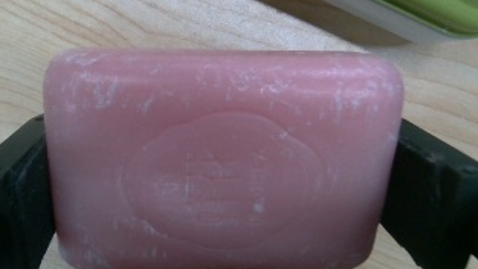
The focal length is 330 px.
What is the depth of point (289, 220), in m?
0.074
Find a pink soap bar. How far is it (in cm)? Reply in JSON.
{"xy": [222, 149], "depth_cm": 6.9}
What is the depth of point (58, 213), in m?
0.076
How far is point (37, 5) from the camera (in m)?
0.133
